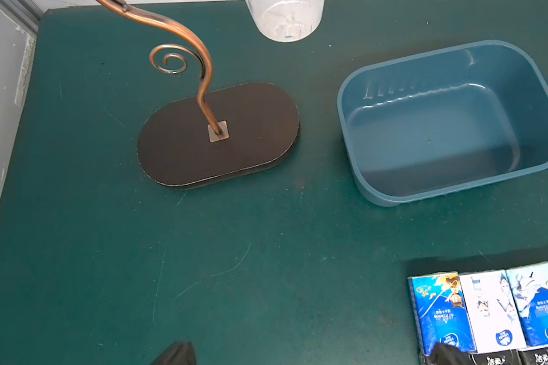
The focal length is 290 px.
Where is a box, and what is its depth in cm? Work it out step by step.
Position in the image: (486, 289)
Endpoints: (468, 316), (514, 305)
Apparent size = √((514 - 468)² + (316 - 305)²) = 47 px
Physical size ≈ 5.0 cm
Depth = focal length · physical size / apparent size = 290 · 5.0 / 47 = 30.9 cm
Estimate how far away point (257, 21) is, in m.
0.23
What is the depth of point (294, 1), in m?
0.21
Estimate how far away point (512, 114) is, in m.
0.36
